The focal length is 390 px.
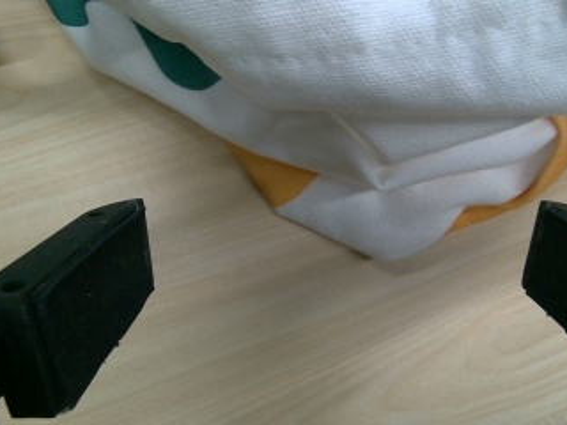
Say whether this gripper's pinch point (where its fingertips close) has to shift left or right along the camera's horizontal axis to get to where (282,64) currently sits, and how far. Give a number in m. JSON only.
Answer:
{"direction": "left", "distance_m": 0.018}

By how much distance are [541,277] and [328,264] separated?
0.083 metres

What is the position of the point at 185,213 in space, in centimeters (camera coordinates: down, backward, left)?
(0.0, -15.9, 3.9)

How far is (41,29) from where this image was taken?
0.579 feet

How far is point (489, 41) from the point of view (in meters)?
0.078

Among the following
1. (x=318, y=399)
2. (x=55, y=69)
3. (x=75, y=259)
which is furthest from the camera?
(x=55, y=69)

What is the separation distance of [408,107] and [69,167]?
13.7 cm

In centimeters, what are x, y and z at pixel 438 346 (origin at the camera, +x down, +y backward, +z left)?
(5.3, -14.9, -6.2)

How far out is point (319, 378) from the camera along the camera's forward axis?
145 mm

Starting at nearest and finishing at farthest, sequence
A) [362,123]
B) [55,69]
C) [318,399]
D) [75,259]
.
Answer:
[75,259], [362,123], [318,399], [55,69]

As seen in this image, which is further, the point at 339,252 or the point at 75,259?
the point at 339,252

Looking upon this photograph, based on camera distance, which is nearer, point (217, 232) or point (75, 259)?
point (75, 259)

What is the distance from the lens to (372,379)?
0.475 ft

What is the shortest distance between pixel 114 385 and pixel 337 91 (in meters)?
0.128

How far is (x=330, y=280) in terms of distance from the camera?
15.4 cm

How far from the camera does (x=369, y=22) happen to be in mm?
79

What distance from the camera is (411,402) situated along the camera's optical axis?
143mm

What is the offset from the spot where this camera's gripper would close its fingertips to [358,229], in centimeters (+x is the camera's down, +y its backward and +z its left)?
(-0.1, -3.3, -1.1)

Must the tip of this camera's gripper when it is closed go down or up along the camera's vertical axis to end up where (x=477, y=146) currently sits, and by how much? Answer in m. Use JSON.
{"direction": "up", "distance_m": 0.028}

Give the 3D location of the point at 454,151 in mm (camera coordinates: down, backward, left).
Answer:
(-18, -112, -52)

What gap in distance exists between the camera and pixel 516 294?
15.5 cm

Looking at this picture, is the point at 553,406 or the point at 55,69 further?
the point at 55,69

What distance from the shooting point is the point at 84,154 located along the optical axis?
16.3 cm

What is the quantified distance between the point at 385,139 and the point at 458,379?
0.341 feet

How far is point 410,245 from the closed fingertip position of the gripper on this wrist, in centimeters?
4.4

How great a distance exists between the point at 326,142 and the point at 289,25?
0.132ft

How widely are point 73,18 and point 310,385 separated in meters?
0.164
